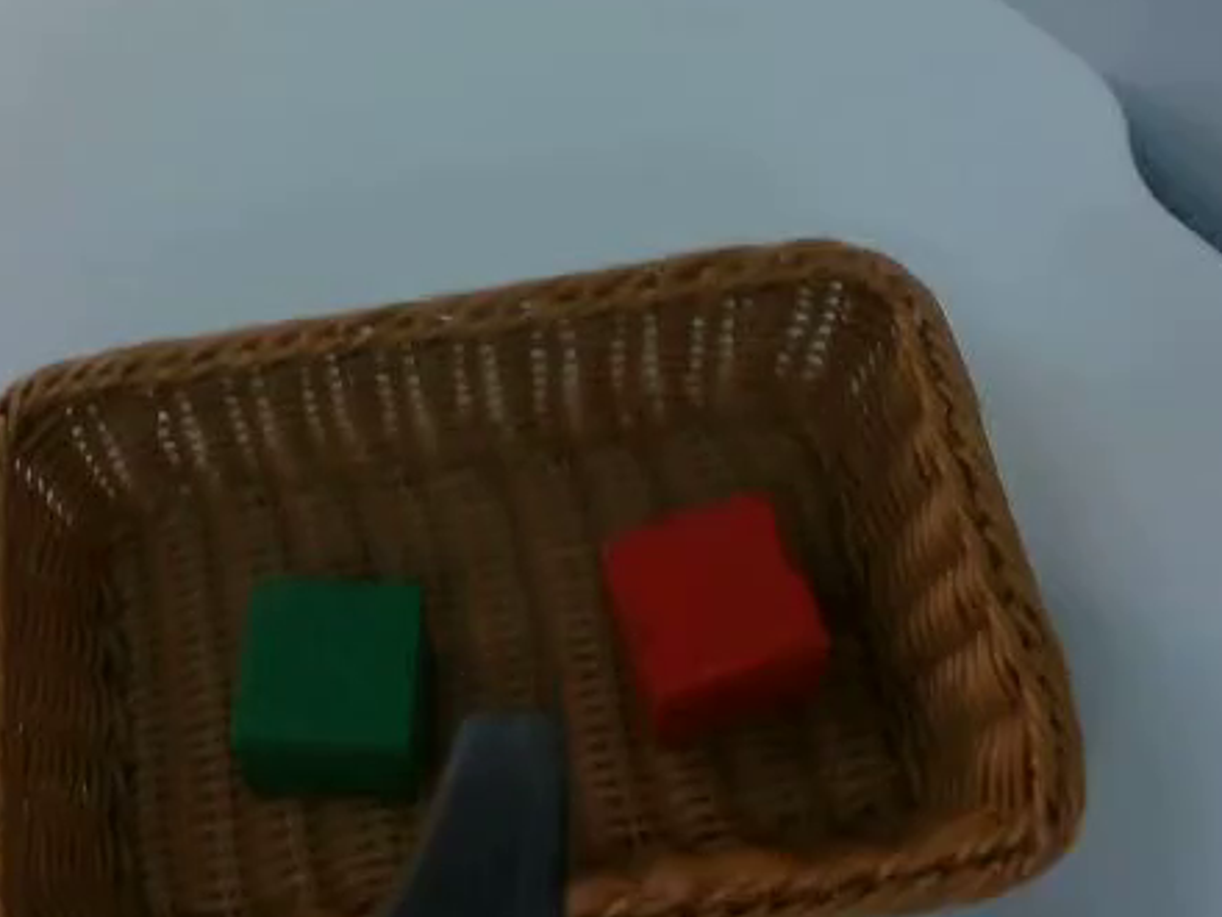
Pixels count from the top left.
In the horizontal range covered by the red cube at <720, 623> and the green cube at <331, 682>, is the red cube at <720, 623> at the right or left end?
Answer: Right.
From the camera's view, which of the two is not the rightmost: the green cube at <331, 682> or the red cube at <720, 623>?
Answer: The green cube.
